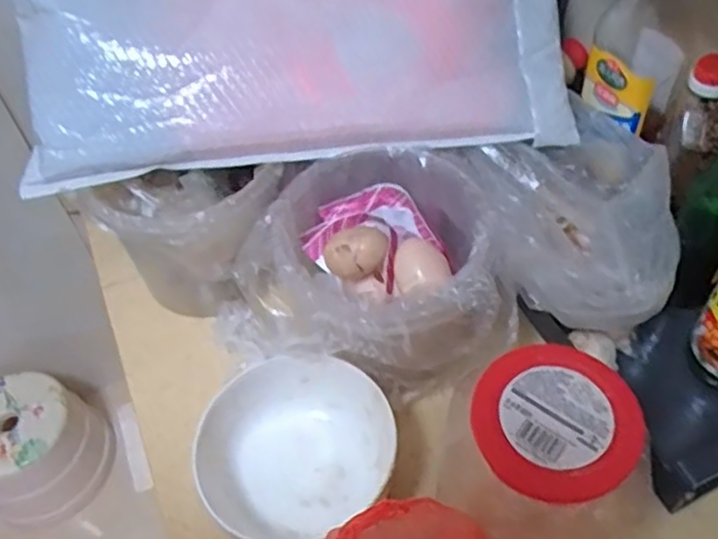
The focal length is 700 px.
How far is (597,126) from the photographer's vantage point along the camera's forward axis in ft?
2.048

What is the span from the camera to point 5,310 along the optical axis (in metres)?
1.197

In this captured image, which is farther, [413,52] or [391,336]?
[413,52]

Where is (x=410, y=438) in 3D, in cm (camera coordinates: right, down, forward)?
(4.4, 14.3, 59.4)

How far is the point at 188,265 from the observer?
590 millimetres

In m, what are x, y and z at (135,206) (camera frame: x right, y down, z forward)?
(-0.195, -0.055, 0.614)

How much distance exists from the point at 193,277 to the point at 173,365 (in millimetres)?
104

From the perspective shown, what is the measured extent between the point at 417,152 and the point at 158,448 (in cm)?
34.2

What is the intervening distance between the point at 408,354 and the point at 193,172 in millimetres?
237

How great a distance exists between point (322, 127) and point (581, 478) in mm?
336

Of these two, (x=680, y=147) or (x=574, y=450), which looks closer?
(x=574, y=450)

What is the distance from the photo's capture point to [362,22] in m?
0.572

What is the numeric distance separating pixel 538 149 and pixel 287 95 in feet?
0.769

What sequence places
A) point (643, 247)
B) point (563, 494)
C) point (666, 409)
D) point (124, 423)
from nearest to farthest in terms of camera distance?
point (563, 494) → point (643, 247) → point (666, 409) → point (124, 423)

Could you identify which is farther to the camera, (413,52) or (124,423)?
(124,423)

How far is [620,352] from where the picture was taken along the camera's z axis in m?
0.600

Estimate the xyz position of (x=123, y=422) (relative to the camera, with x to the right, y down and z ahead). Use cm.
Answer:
(-51.1, 33.2, 154.2)

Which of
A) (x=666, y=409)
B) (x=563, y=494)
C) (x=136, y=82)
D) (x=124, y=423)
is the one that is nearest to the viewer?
(x=563, y=494)

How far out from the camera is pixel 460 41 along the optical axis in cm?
58.8

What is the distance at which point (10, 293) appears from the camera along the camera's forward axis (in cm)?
118.0

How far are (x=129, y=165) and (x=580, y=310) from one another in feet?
1.221

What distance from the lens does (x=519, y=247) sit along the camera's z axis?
1.794ft

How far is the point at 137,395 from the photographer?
0.672 m
